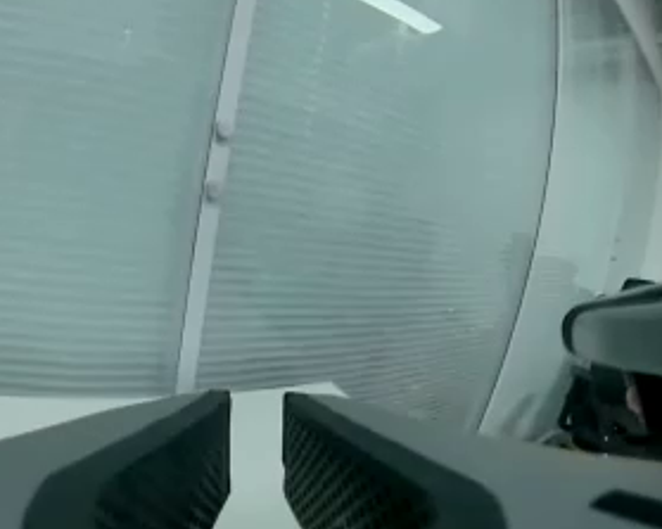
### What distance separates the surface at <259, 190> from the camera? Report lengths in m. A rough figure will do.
0.59

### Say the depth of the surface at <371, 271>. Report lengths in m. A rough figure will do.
0.77

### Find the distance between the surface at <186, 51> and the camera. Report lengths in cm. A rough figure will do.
46

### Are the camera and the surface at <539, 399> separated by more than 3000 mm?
no

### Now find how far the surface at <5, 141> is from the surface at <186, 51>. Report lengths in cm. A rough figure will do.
30

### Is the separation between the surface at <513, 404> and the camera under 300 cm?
yes

